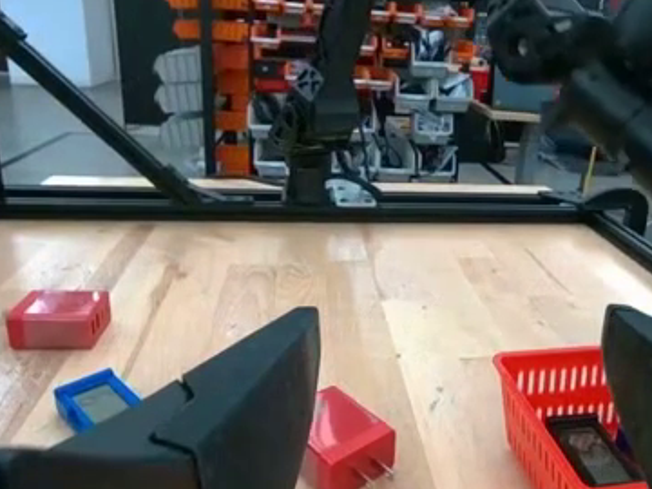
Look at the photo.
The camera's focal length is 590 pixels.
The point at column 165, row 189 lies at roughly 72.3 cm from the camera.
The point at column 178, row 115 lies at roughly 274.5 cm from the camera.
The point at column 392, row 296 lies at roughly 54.3 cm from the camera.
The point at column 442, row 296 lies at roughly 54.3 cm from the camera.
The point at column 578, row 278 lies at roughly 58.5 cm from the camera.
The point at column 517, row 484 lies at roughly 32.2 cm from the camera.
